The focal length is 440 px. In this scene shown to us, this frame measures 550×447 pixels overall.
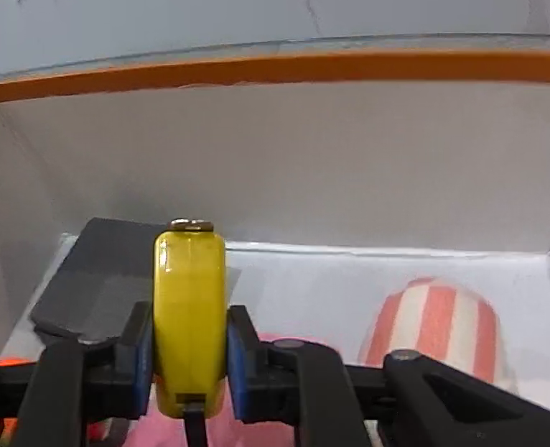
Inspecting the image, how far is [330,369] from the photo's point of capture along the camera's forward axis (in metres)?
0.089

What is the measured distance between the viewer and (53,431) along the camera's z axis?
2.37 inches

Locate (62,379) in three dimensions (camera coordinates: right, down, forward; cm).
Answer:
(-3.9, 3.1, 7.5)

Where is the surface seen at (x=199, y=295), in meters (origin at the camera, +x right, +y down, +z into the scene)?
(-0.020, 0.020, 0.118)

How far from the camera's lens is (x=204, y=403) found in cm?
11.1

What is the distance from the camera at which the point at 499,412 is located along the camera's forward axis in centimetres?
7.5

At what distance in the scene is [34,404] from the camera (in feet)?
0.215

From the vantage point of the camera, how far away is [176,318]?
4.55 inches

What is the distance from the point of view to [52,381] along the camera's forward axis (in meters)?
0.074

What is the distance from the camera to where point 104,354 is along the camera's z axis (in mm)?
93

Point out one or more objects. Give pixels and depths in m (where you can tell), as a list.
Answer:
- pink-and-white striped cup (434, 329)
- yellow tape measure (189, 315): 0.116 m
